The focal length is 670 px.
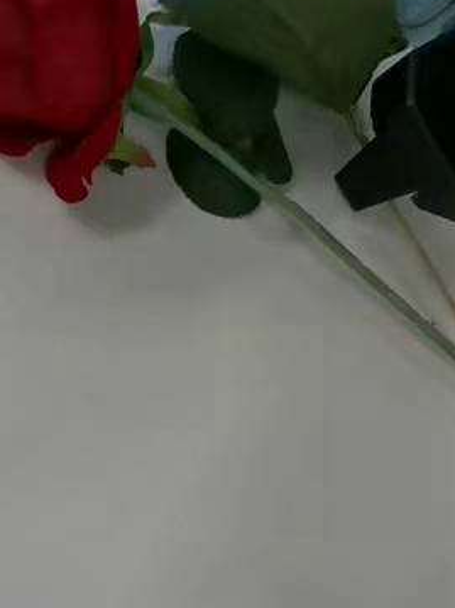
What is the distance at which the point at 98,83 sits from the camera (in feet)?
0.773

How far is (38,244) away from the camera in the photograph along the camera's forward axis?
0.268 meters

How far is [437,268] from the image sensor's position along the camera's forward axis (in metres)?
0.325

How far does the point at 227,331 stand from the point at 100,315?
0.052 meters

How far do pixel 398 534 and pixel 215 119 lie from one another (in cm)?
19.2

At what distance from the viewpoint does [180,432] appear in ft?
0.841

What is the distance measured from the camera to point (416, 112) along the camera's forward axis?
9.22 inches

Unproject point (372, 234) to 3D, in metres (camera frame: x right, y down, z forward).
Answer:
(0.071, -0.034, 0.321)

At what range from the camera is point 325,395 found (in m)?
0.280

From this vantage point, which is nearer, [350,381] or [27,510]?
[27,510]

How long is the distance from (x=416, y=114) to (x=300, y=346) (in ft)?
0.351

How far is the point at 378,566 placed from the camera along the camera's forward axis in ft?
0.850

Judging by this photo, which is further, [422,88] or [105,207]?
[105,207]

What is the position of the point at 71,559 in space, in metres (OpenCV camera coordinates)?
(-0.053, 0.087, 0.229)

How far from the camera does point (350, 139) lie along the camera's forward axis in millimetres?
338

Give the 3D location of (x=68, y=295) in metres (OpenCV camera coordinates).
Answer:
(-0.061, -0.003, 0.264)

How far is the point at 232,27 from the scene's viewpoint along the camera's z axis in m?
0.268

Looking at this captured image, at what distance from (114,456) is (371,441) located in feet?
0.354

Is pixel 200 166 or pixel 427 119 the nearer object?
pixel 427 119

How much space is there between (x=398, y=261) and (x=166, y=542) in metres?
0.170

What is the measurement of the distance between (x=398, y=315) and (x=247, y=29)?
0.464 feet
